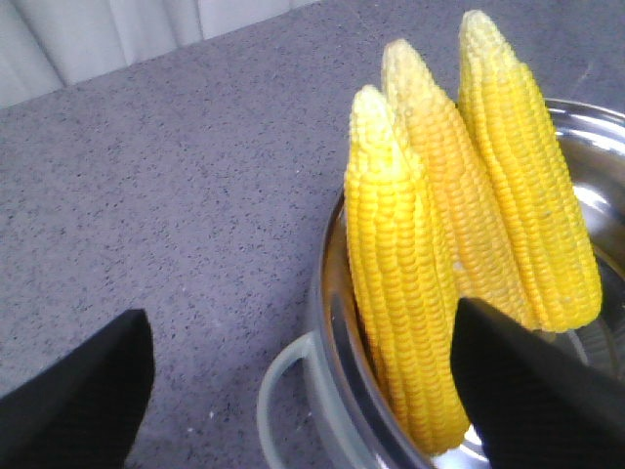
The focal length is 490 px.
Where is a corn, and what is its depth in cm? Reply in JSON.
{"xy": [504, 112], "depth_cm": 24.7}
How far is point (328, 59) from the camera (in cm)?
51.1
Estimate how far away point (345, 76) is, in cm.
49.6
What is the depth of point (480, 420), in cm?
10.8
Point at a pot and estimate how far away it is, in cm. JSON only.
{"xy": [361, 434], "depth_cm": 19.9}
